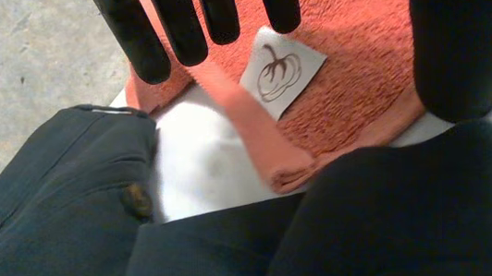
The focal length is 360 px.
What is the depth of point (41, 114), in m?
0.46
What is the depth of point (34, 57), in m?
0.45
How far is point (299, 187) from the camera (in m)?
0.12
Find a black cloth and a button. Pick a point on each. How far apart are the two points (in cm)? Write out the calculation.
Black cloth: pixel (78, 258), depth ≈ 11.5 cm
Button: pixel (136, 200), depth ≈ 15.3 cm
Gap in the image plane ≈ 1.0 cm
Depth gap = 15.3 - 11.5 = 3.8 cm
Distance = √(gap in the image plane² + depth gap²) = √(1.0² + 3.8²) = 3.9 cm
